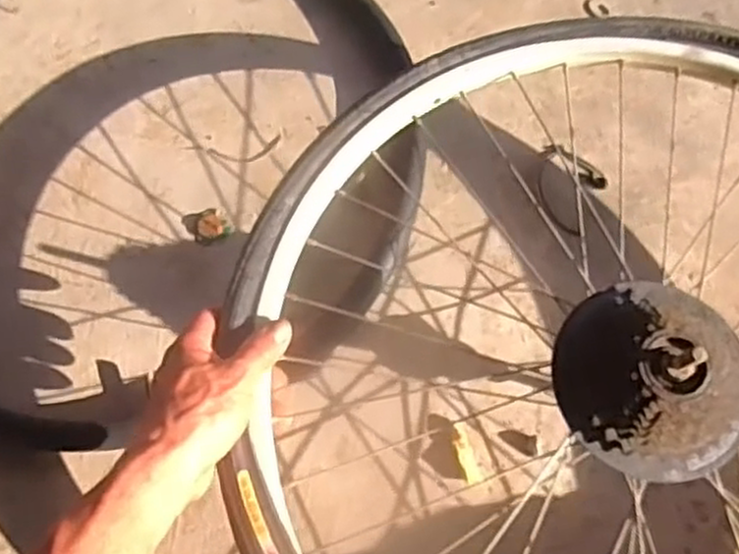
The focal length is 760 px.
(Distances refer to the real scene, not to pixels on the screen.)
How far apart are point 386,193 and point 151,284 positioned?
0.234 metres

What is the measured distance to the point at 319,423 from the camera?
638mm

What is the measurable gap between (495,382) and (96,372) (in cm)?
34.5

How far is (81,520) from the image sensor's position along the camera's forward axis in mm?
409

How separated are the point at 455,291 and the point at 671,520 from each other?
0.800 ft

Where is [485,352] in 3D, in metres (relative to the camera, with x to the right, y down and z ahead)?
(0.098, 0.063, 0.653)

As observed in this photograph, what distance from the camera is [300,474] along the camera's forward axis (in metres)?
0.621

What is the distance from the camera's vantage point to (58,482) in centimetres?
63.0

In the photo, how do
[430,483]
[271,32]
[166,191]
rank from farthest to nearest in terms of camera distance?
[271,32] > [166,191] > [430,483]

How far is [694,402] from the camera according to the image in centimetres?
48.7

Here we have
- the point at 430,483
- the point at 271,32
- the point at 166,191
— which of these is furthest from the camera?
the point at 271,32

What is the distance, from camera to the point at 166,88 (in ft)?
2.597

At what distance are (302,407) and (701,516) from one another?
31.8 cm

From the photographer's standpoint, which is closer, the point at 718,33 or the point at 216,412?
the point at 216,412

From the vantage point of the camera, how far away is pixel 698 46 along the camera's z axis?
24.13 inches

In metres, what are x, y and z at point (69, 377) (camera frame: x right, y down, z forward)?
(-0.263, 0.088, 0.660)

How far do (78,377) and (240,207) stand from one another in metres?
0.212

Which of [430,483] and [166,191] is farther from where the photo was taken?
[166,191]

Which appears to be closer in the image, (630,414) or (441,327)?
(630,414)

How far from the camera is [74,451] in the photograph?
632 millimetres

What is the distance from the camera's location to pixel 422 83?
0.612 meters

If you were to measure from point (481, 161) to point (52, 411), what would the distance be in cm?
44.6

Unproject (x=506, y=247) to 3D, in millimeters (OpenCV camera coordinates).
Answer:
(123, -28, 691)
